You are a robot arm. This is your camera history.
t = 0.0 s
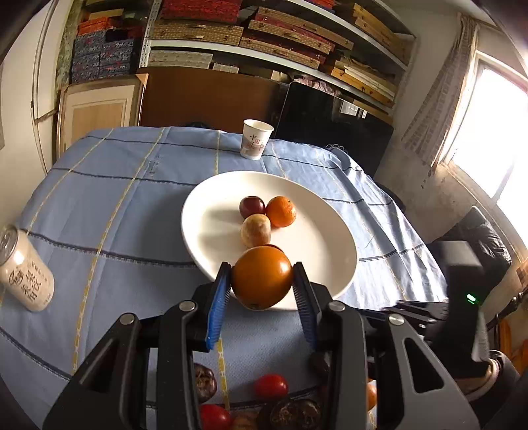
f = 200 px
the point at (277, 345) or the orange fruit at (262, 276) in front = The orange fruit at (262, 276)
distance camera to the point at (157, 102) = 95.8 centimetres
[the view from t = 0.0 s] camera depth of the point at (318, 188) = 46.9 centimetres
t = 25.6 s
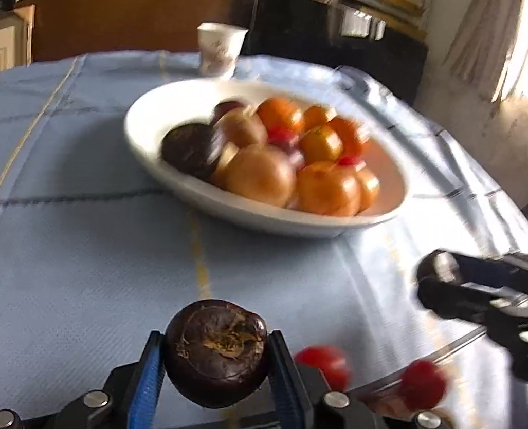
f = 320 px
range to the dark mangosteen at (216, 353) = 10.1 centimetres
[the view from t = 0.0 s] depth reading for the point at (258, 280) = 10.3 centimetres
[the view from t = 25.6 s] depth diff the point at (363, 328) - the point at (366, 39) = -109.6 centimetres
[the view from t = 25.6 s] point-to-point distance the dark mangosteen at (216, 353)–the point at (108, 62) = 53.6 centimetres
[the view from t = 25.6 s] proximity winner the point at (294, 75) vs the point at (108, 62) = The point at (108, 62)
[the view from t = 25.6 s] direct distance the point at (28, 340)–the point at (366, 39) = 159.1 centimetres
